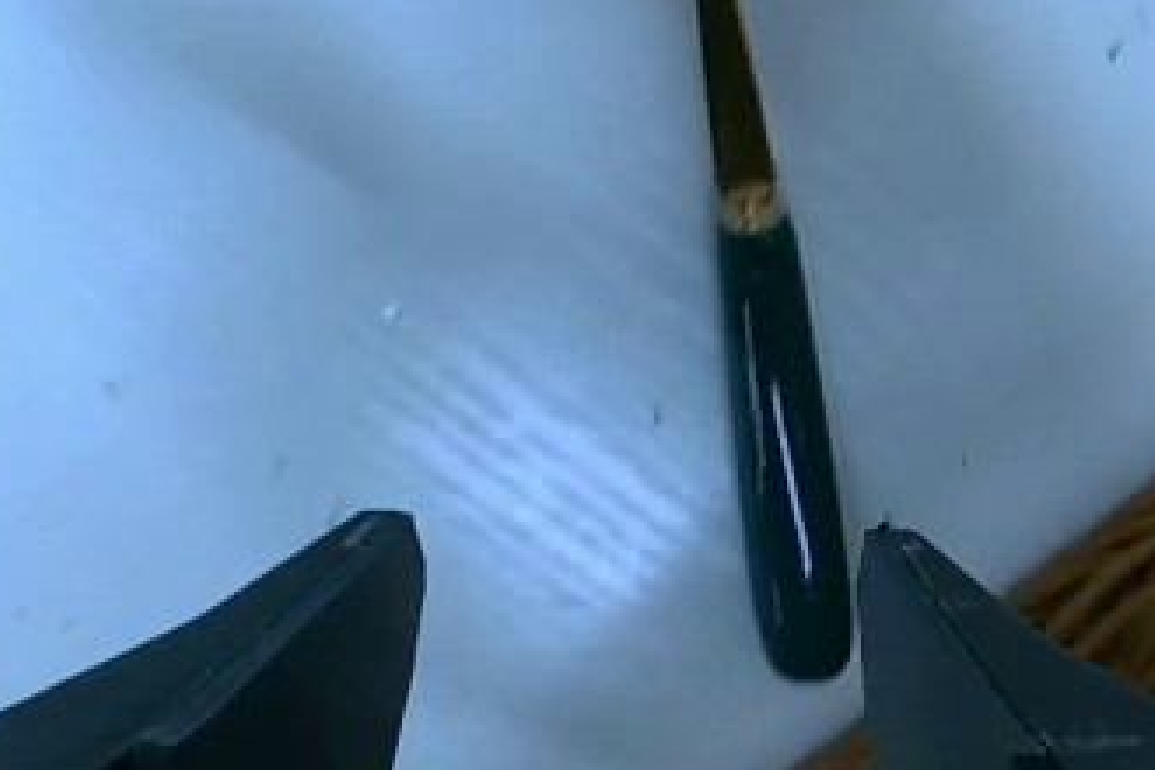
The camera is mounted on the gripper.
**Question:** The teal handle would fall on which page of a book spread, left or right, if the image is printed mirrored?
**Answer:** left

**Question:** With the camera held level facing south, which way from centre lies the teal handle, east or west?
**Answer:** west

